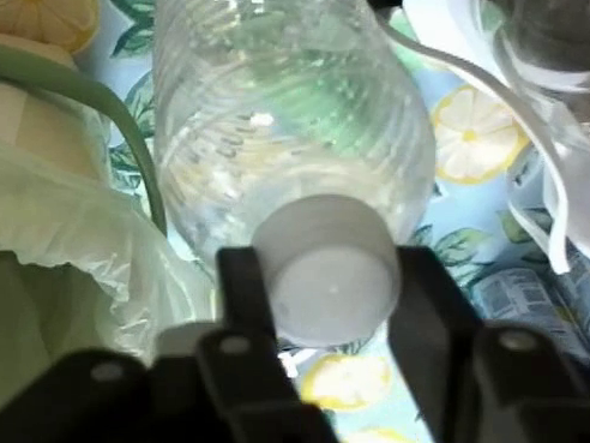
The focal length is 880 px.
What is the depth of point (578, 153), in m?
0.392
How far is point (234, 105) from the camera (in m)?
0.196
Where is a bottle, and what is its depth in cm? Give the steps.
Position in the image: (292, 117)
Opposite edges: (156, 120), (425, 110)
Size in pixels = √((425 − 156)² + (120 − 110)²) = 269 px
Physical size ≈ 6.3 cm
Depth = focal length × physical size ÷ size in pixels = 880 × 6.3 ÷ 269 = 20.6 cm
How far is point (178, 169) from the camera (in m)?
0.206
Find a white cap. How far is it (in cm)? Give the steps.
Position in the image: (324, 243)
Opposite edges: (310, 197), (351, 343)
Size in pixels = √((351 − 310)² + (343 − 197)²) = 152 px
Physical size ≈ 2.9 cm
Depth = focal length × physical size ÷ size in pixels = 880 × 2.9 ÷ 152 = 16.8 cm
